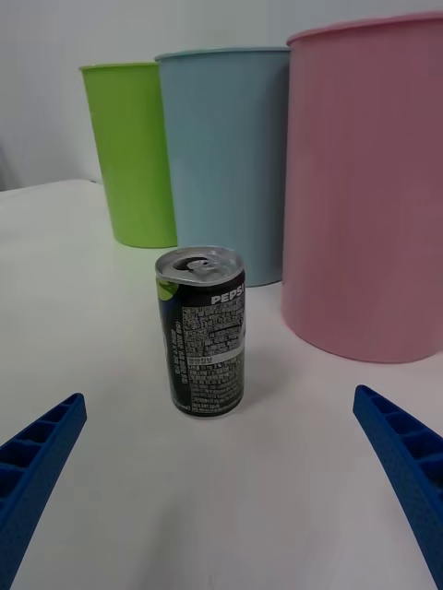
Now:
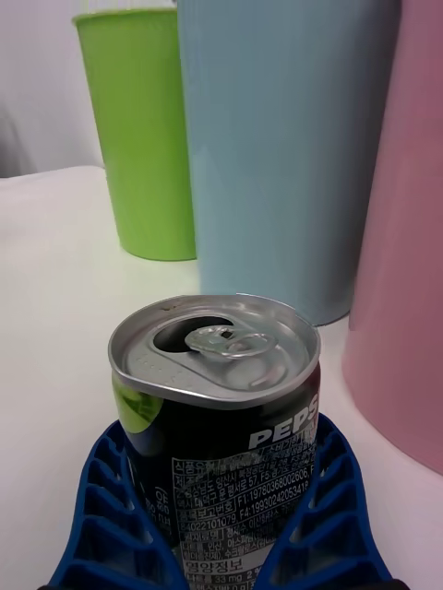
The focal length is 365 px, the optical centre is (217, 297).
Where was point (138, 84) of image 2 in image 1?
[130, 114]
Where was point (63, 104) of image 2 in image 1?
[53, 126]
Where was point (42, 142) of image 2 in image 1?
[31, 160]
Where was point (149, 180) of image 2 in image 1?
[138, 185]
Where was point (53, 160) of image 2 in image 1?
[41, 176]
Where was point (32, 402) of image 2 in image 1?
[63, 333]
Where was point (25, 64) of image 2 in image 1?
[16, 90]
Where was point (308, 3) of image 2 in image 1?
[239, 72]
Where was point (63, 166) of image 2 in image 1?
[51, 181]
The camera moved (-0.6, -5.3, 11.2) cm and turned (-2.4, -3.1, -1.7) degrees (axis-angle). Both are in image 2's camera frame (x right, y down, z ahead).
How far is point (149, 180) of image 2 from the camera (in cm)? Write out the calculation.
In image 1: (138, 185)
Lens distortion: small
Corrected for the turn = (138, 185) rotated by (2.4, 3.1, 1.7) degrees = (161, 167)
Disparity in y = 167 - 180 = -13 px
Pixels from centre = 167 - 297 = -130 px
Depth = (focal length * move down - pixels from centre * move ahead) / disparity = (365 * (-5.3) - (-130) * 11.2) / (-13) = (-1934.5 - (-1456)) / (-13) = -478.5 / (-13) = 36.8 cm
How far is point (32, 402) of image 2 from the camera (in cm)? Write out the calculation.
In image 1: (63, 333)
Lens distortion: small
Corrected for the turn = (63, 333) rotated by (2.4, 3.1, 1.7) degrees = (85, 313)
Disparity in y = 313 - 402 = -89 px
Pixels from centre = 313 - 297 = 16 px
Depth = (focal length * move down - pixels from centre * move ahead) / disparity = (365 * (-5.3) - 16 * 11.2) / (-89) = (-1934.5 - 179.2) / (-89) = -2113.7 / (-89) = 23.7 cm
